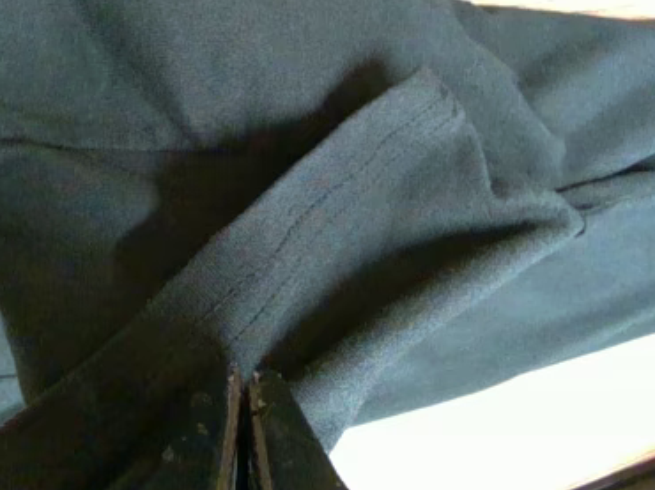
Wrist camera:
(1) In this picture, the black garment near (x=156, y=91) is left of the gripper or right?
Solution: left
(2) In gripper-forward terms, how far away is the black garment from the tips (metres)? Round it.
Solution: 0.12
